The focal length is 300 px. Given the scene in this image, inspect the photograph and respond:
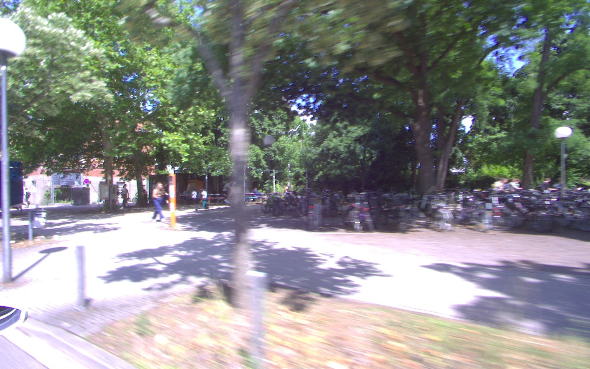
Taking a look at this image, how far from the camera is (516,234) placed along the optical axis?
322 inches

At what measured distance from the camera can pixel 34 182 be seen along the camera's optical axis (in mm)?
33556

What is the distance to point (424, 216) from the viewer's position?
9576mm

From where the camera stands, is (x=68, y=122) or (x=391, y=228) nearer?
(x=391, y=228)

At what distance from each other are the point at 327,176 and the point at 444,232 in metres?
16.5

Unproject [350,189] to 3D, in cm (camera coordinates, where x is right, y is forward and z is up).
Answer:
(489, 2682, 6)

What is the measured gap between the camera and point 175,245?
7345mm

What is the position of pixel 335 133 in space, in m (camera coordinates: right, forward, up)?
(3.19, 24.27, 4.35)

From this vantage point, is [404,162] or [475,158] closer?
[404,162]

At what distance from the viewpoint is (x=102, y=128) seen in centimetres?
1797

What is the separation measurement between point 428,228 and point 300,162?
20884 mm

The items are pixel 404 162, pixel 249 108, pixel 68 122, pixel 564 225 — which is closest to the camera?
pixel 249 108

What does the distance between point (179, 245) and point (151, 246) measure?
69 centimetres

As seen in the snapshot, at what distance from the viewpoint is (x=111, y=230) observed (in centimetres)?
991

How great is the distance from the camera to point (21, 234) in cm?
921

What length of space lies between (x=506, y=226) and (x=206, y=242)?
928 centimetres

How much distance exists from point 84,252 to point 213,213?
29.9 feet

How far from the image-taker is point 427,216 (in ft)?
38.2

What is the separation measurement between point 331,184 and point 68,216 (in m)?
20.7

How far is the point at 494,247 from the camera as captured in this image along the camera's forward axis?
21.2 feet

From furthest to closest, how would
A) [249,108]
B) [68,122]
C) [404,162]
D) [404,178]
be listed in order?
[404,178]
[404,162]
[68,122]
[249,108]

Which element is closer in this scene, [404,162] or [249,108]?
[249,108]

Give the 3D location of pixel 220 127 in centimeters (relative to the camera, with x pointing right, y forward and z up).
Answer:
(-679, 2739, 549)
